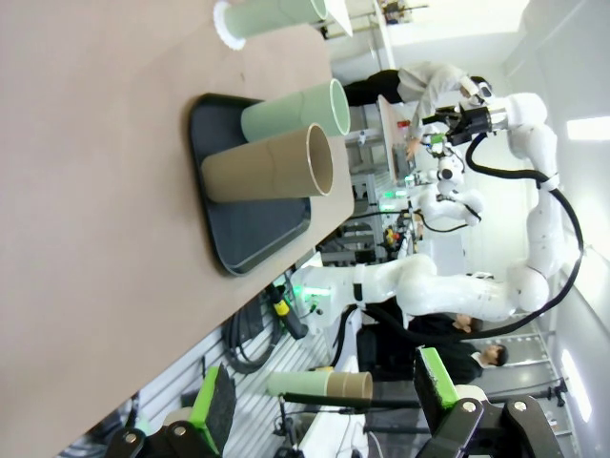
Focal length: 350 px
| camera depth of the coaster at (222, 19) (mm) | 492 |
| farther of point (549, 360) and point (550, 221) | point (549, 360) |
| point (150, 266) range from camera (mm) | 348 |
| estimated depth of point (199, 122) (mm) | 440 |
| range to point (527, 56) (mm) | 3378 |
| point (581, 96)–the coaster at (222, 19) distance (mm) | 3491 |
| point (150, 266)–point (199, 122) distance (mm) | 209 |
| real distance point (550, 221) to point (97, 351) (mm) | 978 |
